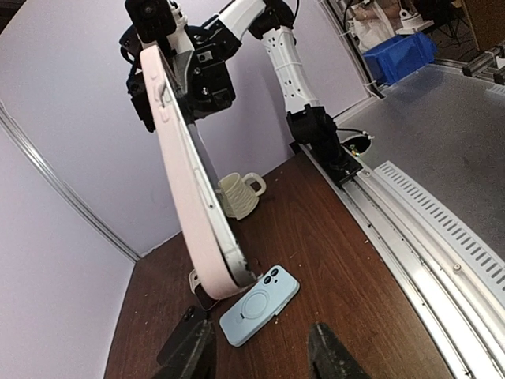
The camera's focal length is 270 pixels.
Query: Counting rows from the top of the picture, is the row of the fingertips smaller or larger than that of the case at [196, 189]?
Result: larger
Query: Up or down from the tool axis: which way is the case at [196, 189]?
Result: up
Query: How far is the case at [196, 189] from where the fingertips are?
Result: 6.3 centimetres
